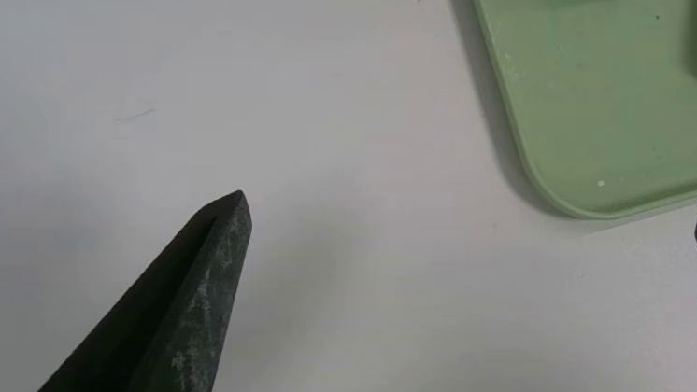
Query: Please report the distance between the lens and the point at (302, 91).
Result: Close to 0.261 metres.
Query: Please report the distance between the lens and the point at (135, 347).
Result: Close to 0.084 metres.
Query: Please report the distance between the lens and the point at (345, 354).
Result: Close to 0.240 metres.
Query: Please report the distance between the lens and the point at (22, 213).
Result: Close to 0.249 metres.
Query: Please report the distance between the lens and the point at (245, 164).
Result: Close to 0.254 metres.
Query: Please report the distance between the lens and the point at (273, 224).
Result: Close to 0.250 metres.
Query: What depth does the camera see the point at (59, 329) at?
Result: Somewhere near 0.240 metres.
